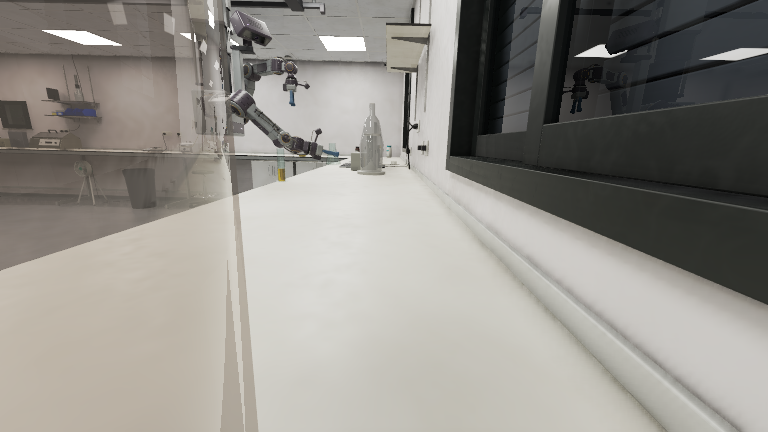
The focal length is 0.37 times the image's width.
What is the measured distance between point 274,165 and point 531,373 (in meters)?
4.936

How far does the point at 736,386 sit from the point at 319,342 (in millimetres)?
310

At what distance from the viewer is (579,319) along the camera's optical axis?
0.320m

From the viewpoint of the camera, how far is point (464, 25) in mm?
918

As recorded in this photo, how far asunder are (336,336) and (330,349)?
0.070 feet

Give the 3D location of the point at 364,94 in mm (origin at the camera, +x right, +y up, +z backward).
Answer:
(-330, 2056, -5123)

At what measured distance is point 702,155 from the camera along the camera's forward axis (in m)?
0.223

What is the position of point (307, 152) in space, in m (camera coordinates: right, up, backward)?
(-0.350, 0.291, -1.387)

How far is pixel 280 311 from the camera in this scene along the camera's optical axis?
365 millimetres

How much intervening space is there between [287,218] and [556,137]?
649 mm

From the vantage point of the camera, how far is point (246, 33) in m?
1.470

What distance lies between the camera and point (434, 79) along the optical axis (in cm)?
150.2

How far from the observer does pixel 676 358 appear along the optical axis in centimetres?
22.6

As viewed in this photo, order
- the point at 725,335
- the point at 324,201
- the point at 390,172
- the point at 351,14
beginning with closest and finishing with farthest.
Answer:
the point at 725,335 → the point at 324,201 → the point at 390,172 → the point at 351,14

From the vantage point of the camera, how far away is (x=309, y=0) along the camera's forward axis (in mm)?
2928

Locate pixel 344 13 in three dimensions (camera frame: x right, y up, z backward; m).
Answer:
(-0.417, 2.140, -3.198)

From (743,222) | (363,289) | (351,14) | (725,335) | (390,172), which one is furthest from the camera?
(351,14)

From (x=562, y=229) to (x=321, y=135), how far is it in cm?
527.8

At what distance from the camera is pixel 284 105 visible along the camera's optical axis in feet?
17.001

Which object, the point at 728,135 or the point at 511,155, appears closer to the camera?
the point at 728,135

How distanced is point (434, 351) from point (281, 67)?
1716 mm

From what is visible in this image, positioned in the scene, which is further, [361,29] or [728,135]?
[361,29]

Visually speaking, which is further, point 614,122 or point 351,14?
point 351,14
